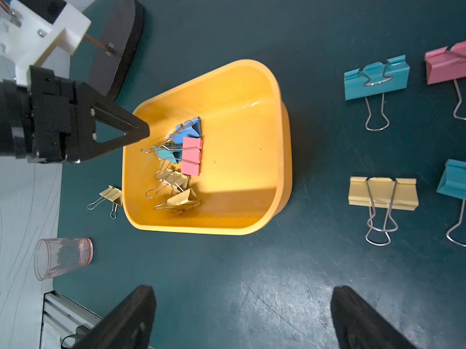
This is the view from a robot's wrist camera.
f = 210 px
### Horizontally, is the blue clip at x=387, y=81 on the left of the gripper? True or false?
false

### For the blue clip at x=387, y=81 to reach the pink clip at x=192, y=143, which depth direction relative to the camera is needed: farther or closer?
farther

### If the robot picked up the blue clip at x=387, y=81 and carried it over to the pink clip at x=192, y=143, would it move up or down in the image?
down

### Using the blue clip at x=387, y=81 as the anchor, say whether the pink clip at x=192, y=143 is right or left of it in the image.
left

